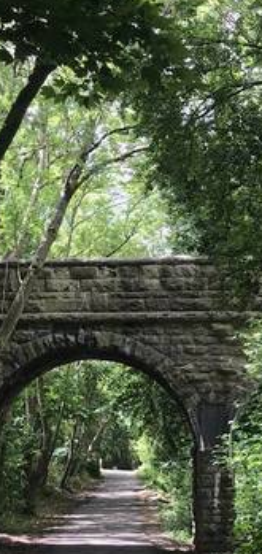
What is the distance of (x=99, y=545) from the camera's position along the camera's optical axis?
18.3 meters

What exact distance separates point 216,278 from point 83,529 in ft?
51.6

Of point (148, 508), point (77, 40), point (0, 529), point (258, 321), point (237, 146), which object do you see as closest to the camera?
point (77, 40)

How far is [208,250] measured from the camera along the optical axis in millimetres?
8699

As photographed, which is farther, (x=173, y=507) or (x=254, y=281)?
(x=173, y=507)

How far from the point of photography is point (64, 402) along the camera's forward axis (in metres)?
26.9

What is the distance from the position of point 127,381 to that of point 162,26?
1986 cm

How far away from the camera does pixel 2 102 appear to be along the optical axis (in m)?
17.7

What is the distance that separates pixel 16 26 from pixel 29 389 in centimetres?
2120

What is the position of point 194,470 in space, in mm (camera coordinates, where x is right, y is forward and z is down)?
(1179, 16398, 3589)

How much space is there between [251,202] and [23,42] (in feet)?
9.28

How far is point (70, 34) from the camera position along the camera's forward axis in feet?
16.5

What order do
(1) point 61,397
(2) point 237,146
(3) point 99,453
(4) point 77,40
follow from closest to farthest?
(4) point 77,40, (2) point 237,146, (1) point 61,397, (3) point 99,453

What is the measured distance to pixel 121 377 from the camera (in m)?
26.6

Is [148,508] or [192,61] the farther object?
[148,508]

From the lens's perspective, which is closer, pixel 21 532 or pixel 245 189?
pixel 245 189

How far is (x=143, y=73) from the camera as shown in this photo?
5182mm

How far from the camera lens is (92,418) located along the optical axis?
119 feet

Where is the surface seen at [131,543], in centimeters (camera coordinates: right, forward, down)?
(1, 1895, 577)

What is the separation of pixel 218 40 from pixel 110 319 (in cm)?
935

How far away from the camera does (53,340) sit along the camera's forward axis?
16.2 m

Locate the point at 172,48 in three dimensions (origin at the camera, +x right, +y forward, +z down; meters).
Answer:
(0.22, 5.05, -1.24)

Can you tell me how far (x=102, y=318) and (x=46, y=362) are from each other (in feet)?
5.89
